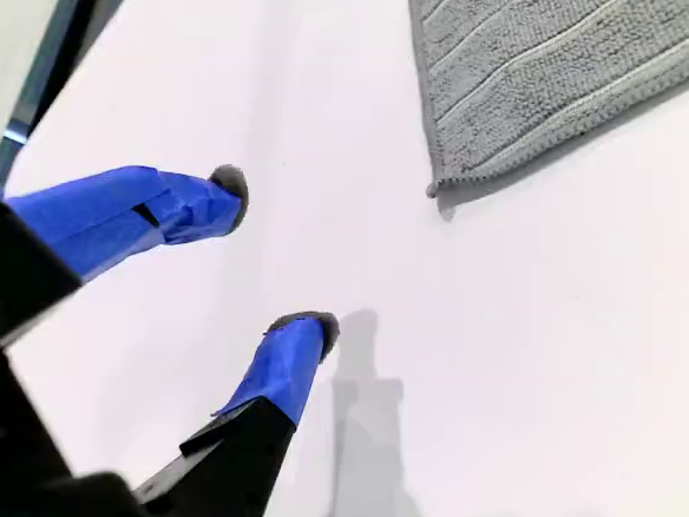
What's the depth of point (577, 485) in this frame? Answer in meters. 0.110
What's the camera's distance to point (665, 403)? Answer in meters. 0.103
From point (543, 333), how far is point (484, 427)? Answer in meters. 0.027
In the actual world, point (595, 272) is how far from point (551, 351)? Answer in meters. 0.021
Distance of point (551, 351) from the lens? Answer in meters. 0.124
